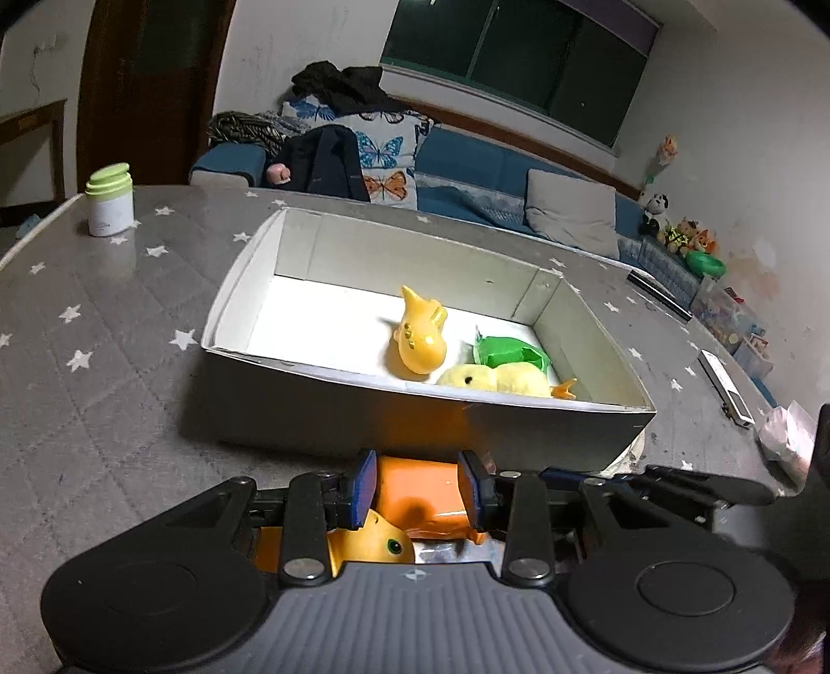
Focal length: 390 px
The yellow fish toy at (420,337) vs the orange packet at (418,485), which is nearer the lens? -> orange packet
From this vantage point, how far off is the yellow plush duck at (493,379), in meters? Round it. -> 0.23
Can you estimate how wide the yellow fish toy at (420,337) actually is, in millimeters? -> 33
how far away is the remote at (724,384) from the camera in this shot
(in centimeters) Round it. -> 45
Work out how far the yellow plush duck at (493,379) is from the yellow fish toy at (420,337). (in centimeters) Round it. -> 6
